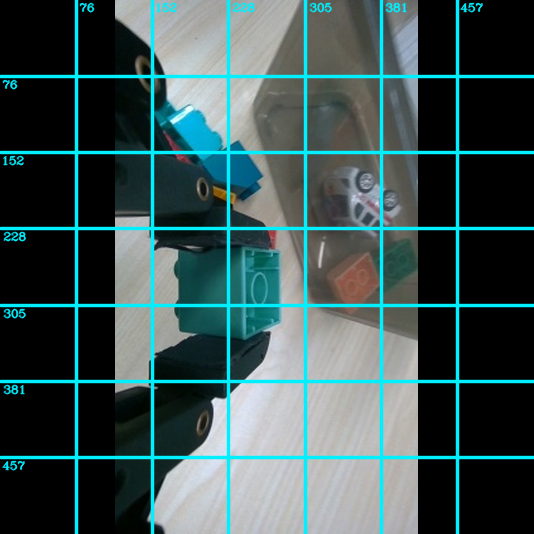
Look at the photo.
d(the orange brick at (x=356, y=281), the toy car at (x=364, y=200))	53mm.
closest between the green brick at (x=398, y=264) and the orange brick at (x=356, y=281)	The green brick.
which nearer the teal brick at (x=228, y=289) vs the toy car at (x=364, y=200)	The teal brick.
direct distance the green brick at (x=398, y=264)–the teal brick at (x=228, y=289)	93mm.
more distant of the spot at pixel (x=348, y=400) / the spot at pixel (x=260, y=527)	The spot at pixel (x=348, y=400).
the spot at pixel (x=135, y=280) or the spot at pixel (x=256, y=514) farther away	The spot at pixel (x=256, y=514).
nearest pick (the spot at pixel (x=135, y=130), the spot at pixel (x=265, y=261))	The spot at pixel (x=135, y=130).
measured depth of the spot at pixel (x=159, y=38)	193mm.
